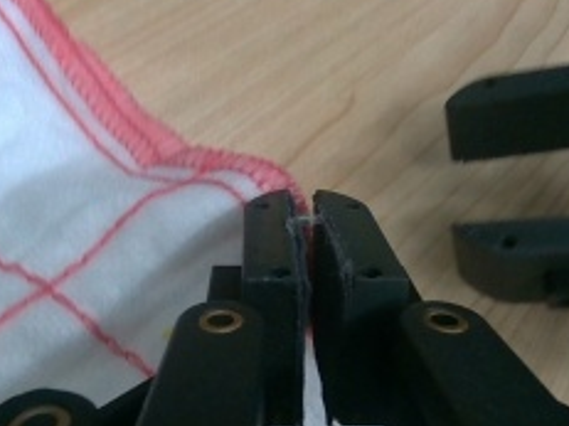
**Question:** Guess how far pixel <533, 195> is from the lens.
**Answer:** About 7.2 in

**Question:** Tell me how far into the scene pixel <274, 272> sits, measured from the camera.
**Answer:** About 3.1 in

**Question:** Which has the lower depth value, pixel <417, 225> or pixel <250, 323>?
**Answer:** Pixel <250, 323>

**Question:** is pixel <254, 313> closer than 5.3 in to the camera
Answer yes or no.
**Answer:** Yes

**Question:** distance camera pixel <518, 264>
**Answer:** About 4.5 in

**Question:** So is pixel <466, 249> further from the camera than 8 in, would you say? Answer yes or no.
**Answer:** No

